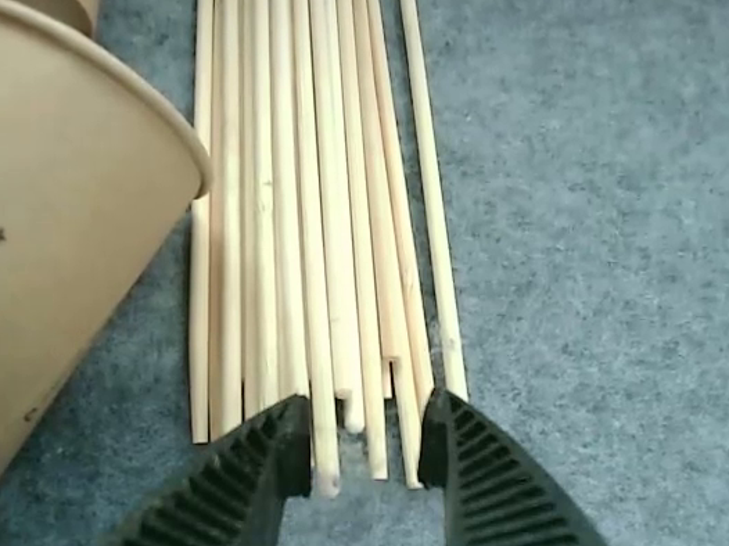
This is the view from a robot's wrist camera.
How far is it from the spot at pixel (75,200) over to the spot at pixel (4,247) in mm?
17 mm or so.
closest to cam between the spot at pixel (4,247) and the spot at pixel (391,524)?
Going with the spot at pixel (4,247).
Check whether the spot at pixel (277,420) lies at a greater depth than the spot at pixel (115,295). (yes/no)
No.
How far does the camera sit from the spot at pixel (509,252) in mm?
It's 208 mm away.
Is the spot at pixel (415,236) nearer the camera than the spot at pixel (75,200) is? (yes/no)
No.
